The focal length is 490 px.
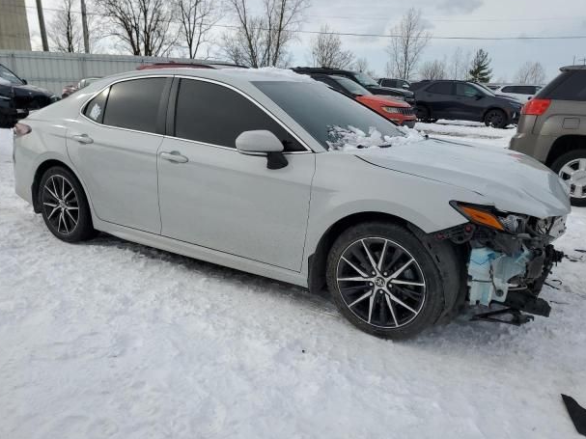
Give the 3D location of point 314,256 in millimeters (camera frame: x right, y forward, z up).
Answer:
(138, 3150, -238)

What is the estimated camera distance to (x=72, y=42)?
2067 inches

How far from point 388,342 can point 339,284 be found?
0.47 m

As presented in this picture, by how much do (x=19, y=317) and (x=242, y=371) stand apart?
1523 millimetres

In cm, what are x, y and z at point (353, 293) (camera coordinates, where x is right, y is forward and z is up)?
(39, 309, -47)

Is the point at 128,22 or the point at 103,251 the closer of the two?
the point at 103,251

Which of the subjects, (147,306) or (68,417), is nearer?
(68,417)

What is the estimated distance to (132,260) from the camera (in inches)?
162

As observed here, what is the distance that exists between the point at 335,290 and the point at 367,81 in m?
14.4

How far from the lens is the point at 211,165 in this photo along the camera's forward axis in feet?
11.2

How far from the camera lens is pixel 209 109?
3.60m

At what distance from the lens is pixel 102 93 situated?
13.9ft

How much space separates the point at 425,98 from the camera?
1788 cm

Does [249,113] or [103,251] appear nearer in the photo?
[249,113]

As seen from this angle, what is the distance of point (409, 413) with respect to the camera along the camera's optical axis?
7.74ft

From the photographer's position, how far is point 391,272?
2.92m

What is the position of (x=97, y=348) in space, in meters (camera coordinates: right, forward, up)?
(-1.11, 2.77, -0.74)

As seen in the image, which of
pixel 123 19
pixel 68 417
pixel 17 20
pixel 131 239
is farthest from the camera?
pixel 17 20

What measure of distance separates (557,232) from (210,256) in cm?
237

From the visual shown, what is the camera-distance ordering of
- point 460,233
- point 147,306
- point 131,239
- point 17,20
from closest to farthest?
point 460,233 < point 147,306 < point 131,239 < point 17,20

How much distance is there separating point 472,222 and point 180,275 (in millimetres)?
2258

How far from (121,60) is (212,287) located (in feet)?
79.7

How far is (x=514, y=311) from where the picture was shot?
292 centimetres
